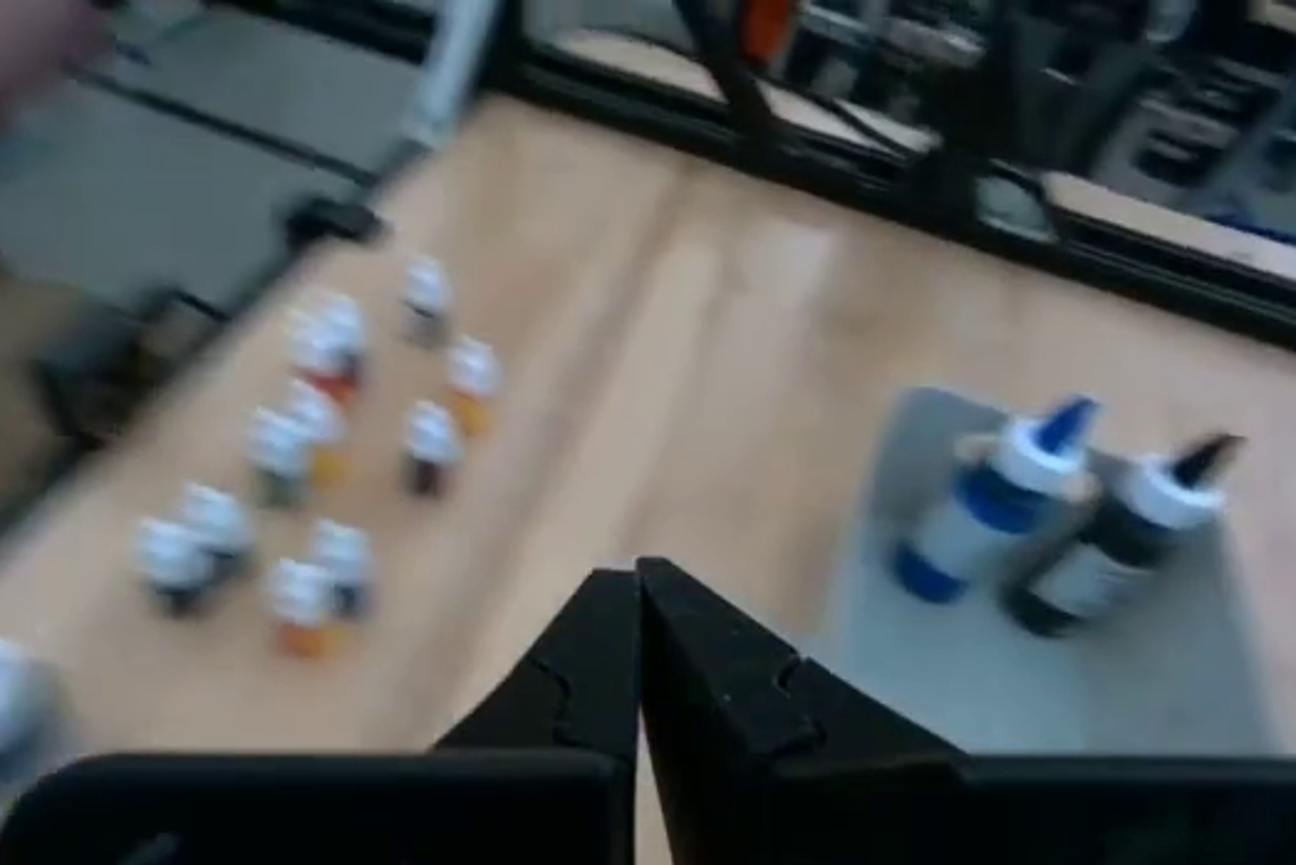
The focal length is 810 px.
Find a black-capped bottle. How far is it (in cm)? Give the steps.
Position in the image: (1160, 504)
Edges: (1033, 630), (1231, 436)
Size in the image = sqrt((1231 - 1033)^2 + (630 - 436)^2) = 277 px
True size: about 11.3 cm
Depth = focal length * true size / size in the image = 810 * 11.3 / 277 = 33.0 cm
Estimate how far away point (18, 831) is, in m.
0.035
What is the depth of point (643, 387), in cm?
43.8
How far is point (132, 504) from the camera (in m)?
0.339
